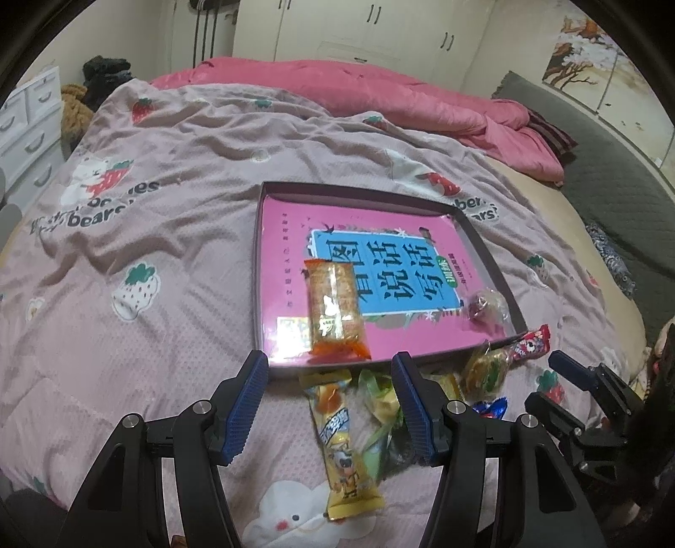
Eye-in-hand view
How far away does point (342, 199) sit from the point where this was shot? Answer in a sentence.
Point (342, 199) is at a depth of 330 mm.
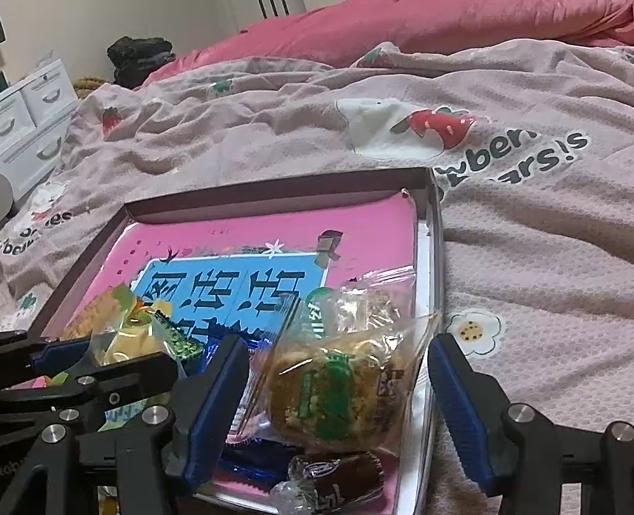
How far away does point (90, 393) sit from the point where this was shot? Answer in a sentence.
Point (90, 393) is at a depth of 109 mm.
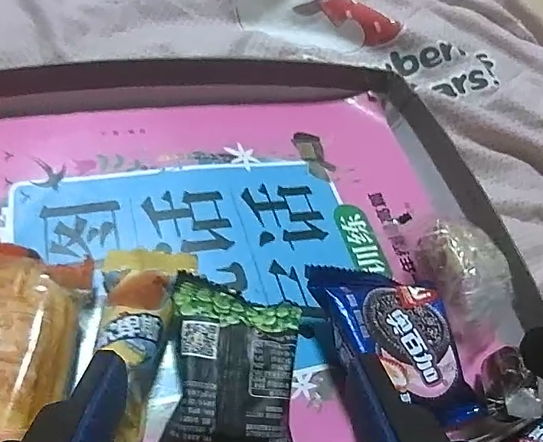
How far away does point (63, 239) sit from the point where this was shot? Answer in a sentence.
Point (63, 239) is at a depth of 194 mm.
